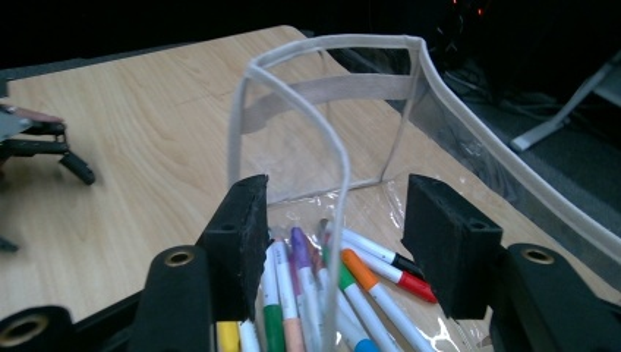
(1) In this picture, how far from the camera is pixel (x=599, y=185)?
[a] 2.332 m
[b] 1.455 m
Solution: [b] 1.455 m
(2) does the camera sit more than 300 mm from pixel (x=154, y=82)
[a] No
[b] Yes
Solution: [b] Yes
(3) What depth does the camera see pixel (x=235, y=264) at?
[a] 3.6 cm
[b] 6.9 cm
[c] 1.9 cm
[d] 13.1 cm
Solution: [b] 6.9 cm
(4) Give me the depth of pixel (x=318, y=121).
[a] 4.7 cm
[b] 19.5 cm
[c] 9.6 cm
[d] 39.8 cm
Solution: [b] 19.5 cm
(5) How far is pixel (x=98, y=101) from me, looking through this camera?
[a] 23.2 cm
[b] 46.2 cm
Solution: [b] 46.2 cm
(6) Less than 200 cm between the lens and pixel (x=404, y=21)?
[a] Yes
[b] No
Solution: [a] Yes
